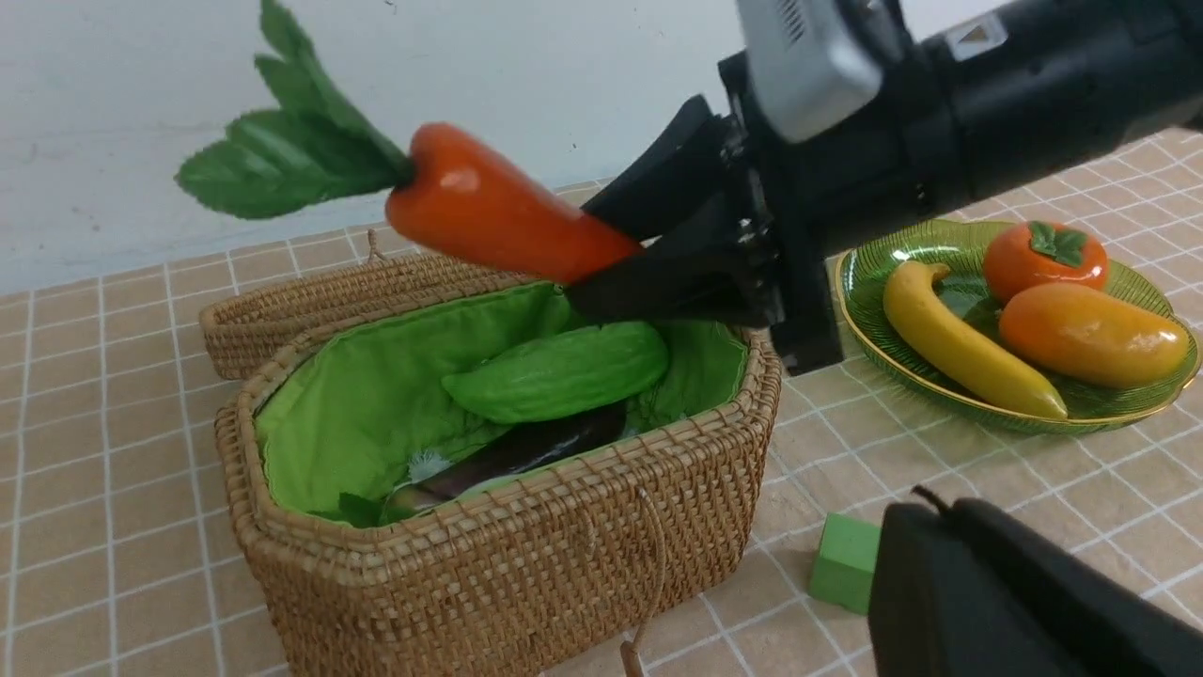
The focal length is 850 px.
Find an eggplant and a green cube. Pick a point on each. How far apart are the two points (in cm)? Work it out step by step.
Eggplant: at (532, 445), depth ≈ 47.2 cm
Green cube: at (841, 576), depth ≈ 45.5 cm
Difference in the image plane ≈ 18.0 cm
Depth difference = 47.2 − 45.5 = 1.7 cm
Straight-line distance = √(difference in the image plane² + depth difference²) = √(18.0² + 1.7²) = 18.1 cm
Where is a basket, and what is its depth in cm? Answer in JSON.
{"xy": [486, 589], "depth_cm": 36.7}
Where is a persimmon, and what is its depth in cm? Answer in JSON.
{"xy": [1041, 252], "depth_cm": 62.7}
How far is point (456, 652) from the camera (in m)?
0.38
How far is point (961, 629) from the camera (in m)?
0.09
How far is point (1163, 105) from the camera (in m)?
0.24
